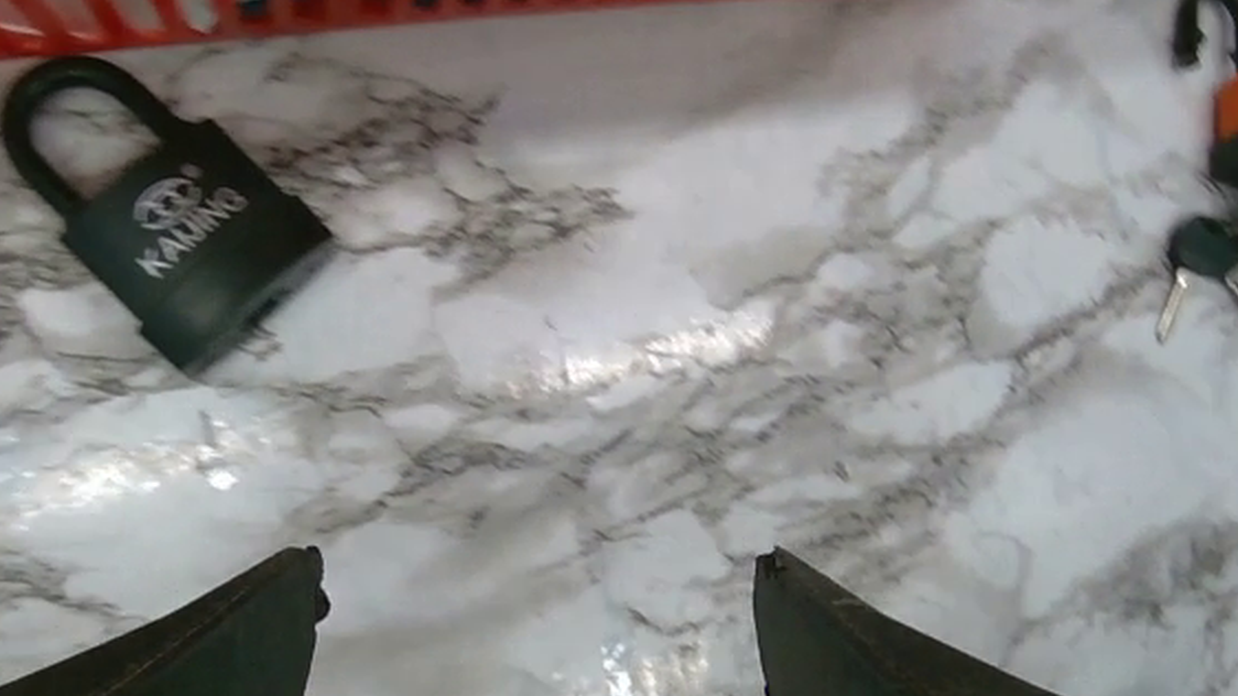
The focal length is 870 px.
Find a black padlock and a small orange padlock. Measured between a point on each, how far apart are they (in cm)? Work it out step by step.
Black padlock: pixel (170, 234), depth ~ 22.4 cm
Small orange padlock: pixel (1236, 100), depth ~ 35.2 cm
Difference across the image ~ 38.9 cm
Depth difference = 35.2 - 22.4 = 12.8 cm
Distance = sqrt(difference across the image**2 + depth difference**2) = sqrt(38.9**2 + 12.8**2) = 41.0 cm
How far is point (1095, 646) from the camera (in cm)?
34.1
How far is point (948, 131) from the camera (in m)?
0.325
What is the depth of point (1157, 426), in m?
0.351
